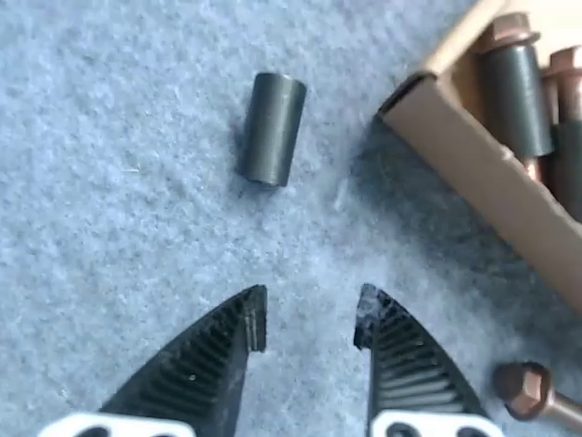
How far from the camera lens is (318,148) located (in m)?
0.146

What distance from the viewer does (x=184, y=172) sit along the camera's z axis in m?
0.145

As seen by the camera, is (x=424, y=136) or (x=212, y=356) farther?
(x=424, y=136)

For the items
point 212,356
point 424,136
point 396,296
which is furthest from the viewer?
point 396,296

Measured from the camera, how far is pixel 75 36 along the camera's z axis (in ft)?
0.466

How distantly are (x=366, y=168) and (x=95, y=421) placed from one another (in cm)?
10.9

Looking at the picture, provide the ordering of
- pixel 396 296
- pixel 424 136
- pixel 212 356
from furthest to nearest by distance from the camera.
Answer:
pixel 396 296 > pixel 424 136 > pixel 212 356

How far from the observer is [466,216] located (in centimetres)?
14.8

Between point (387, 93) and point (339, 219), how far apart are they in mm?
48

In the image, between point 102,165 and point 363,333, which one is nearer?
point 363,333

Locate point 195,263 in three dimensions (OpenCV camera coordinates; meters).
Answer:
(-0.038, 0.016, 0.147)

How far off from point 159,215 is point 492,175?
108 millimetres

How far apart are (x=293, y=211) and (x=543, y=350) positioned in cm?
10.6

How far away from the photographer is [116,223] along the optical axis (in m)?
0.146

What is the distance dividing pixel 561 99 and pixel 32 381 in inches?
8.18

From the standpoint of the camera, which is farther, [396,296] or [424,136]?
[396,296]

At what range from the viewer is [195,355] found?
95 mm

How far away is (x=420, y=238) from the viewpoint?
14.8 centimetres

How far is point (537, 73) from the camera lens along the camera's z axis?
12.9 cm

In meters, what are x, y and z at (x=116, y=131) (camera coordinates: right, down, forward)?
(-0.065, -0.031, 0.144)

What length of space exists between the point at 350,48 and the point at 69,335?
14.3 cm

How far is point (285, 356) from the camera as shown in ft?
0.491

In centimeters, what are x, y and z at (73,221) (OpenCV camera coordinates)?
(-8.1, 0.1, 14.5)
